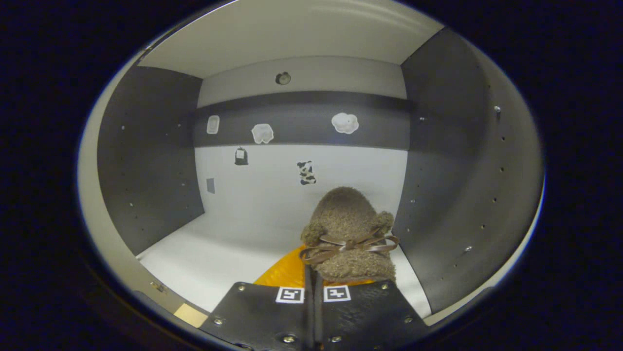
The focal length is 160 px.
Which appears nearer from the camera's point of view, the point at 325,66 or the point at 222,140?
the point at 325,66

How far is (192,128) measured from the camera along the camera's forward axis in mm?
292

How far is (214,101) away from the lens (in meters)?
0.28

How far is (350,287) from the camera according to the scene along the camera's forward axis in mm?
68

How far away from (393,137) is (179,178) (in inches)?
19.05

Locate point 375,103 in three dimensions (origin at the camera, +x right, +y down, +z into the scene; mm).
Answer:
(122, -167, 254)

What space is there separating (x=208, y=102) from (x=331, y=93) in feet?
0.96

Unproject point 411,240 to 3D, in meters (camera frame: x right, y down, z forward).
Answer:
(0.182, 0.128, 0.227)

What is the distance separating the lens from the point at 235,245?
0.26 meters

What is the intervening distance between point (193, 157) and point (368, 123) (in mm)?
422

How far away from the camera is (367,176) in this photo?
29.7 cm

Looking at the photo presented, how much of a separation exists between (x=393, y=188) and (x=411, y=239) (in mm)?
125

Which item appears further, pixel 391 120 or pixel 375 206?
pixel 375 206

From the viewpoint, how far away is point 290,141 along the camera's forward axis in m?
0.29

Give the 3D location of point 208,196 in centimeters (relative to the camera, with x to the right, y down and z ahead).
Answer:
(-27.8, 5.3, 35.1)

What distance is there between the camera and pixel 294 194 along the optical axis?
12.66 inches

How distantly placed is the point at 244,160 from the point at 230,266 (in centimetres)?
24.1

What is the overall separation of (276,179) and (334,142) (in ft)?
0.47

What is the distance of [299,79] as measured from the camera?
254 mm

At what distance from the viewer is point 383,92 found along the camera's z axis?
24.5 cm
